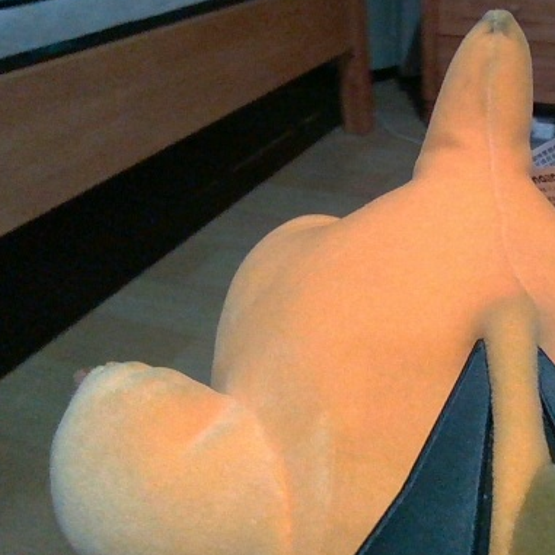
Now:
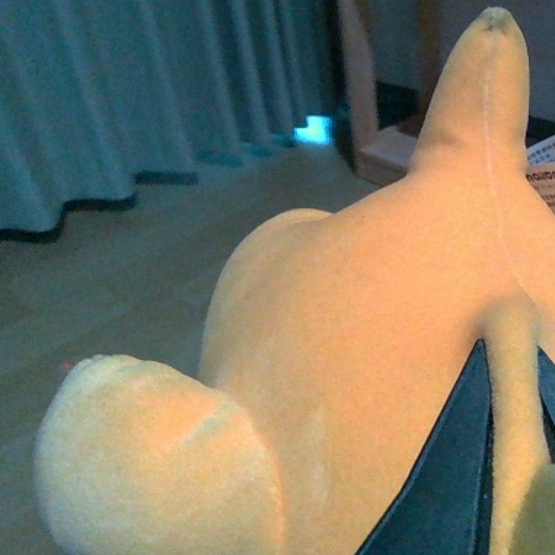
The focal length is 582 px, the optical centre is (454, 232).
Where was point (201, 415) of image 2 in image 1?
[211, 418]
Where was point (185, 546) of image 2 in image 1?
[195, 550]
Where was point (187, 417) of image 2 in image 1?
[196, 420]
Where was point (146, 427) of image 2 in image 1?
[156, 430]
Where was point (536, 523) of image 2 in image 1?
on the gripper
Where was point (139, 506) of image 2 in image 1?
[149, 509]
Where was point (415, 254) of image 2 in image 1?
[425, 255]
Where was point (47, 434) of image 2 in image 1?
[57, 437]
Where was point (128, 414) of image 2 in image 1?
[138, 417]
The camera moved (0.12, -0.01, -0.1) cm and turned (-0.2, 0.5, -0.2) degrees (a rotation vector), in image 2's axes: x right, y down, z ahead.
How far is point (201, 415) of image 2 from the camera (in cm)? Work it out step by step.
Same point in image 1: (211, 418)
Lens distortion: small
Corrected for the turn = (211, 418) rotated by (0.2, -0.5, 0.2) degrees = (205, 416)
Parallax in x = 205 - 201 = 4 px, too small to triangulate
Depth by eye ~ 12.1 cm
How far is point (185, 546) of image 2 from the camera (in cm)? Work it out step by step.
Same point in image 1: (195, 550)
Lens distortion: too large to triangulate
Depth by eye ~ 10.9 cm
